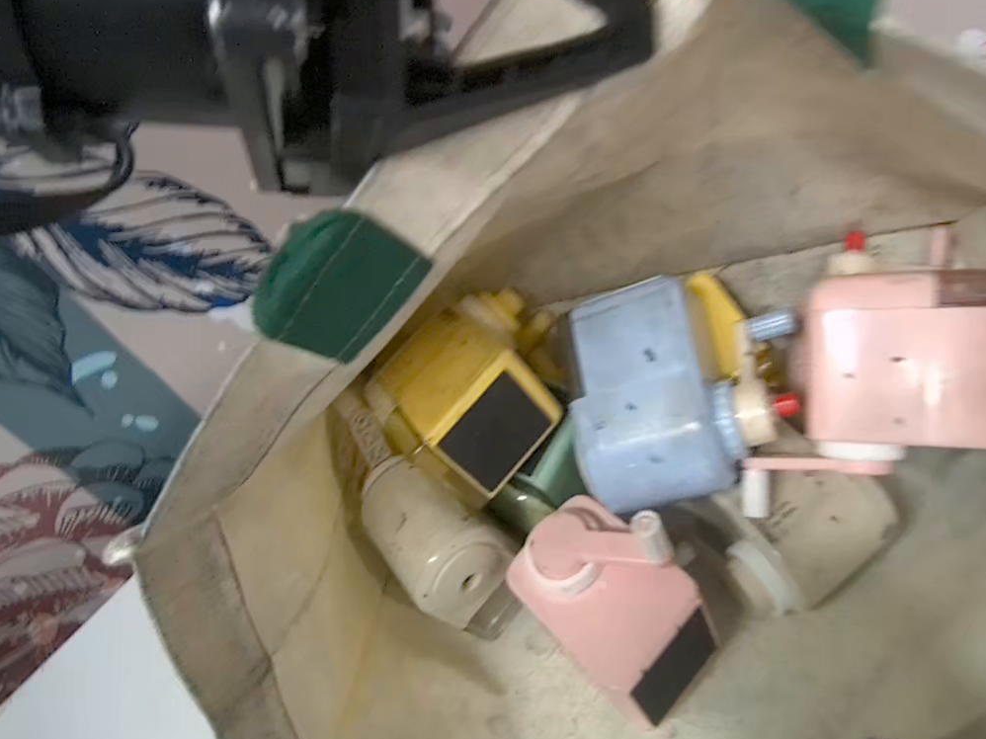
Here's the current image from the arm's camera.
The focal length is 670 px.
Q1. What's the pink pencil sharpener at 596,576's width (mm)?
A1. Probably around 56 mm.

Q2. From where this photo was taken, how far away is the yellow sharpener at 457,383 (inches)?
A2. Its depth is about 10.9 in.

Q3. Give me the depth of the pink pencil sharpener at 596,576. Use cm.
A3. The camera is 27.7 cm from the pink pencil sharpener at 596,576.

